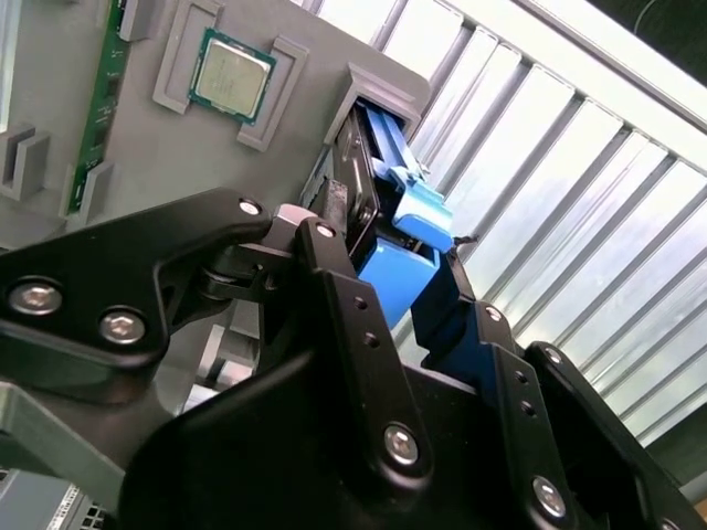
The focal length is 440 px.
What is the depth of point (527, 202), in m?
0.290
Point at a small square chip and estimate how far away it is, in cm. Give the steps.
Location: (232, 76)
Opposite edges: (198, 63), (265, 91)
Apparent span = sqrt((265 - 198)^2 + (91 - 63)^2) = 73 px
True span: about 3.6 cm
Depth = focal length * true span / apparent span = 440 * 3.6 / 73 = 21.7 cm
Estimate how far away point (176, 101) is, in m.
0.233
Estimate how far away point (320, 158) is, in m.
0.251
